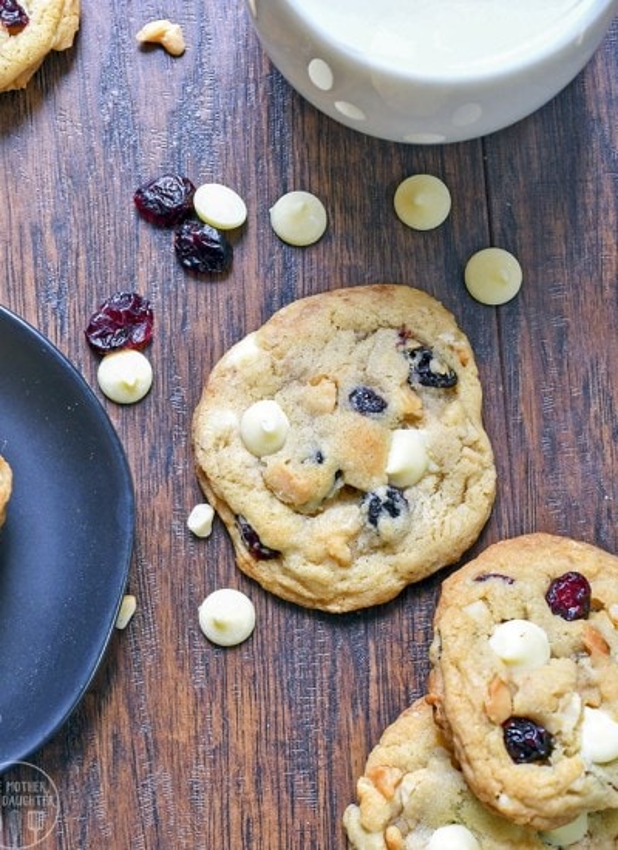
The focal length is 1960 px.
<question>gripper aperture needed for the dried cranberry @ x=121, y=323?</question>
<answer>roughly 0.011 m</answer>
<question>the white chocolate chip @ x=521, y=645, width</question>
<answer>I'd estimate 0.012 m.</answer>
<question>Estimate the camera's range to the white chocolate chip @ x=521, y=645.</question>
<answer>It's roughly 0.377 m from the lens.</answer>
